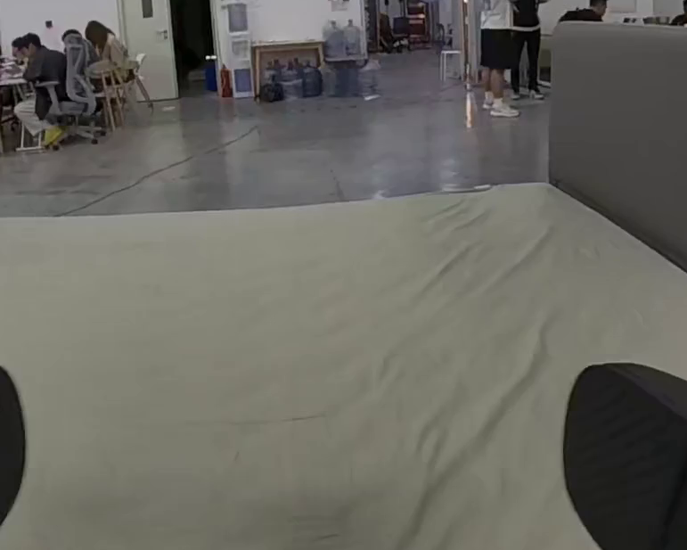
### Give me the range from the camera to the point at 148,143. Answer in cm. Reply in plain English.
The point at 148,143 has a depth from the camera of 449.9 cm.

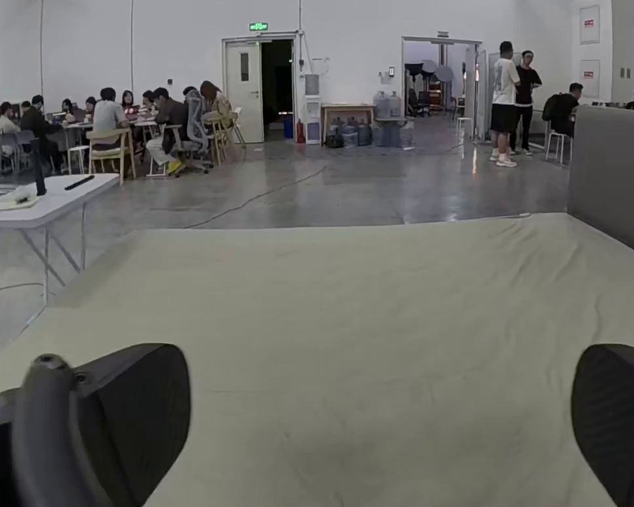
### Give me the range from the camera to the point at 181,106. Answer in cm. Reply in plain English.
The point at 181,106 has a depth from the camera of 445.7 cm.

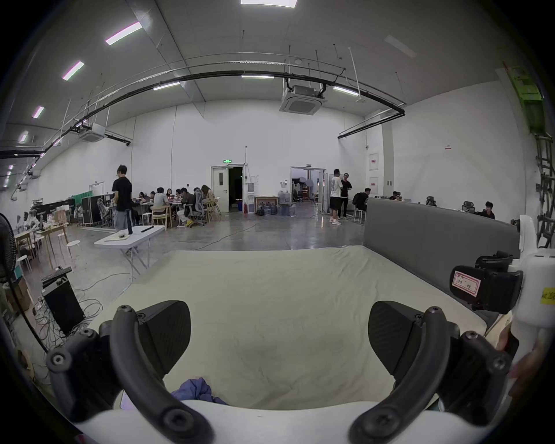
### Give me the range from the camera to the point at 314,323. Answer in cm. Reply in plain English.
The point at 314,323 has a depth from the camera of 61.7 cm.

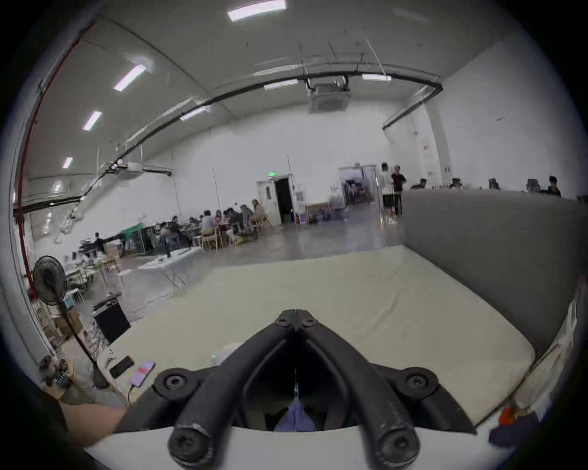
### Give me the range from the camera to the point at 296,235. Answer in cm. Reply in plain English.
The point at 296,235 has a depth from the camera of 515.6 cm.

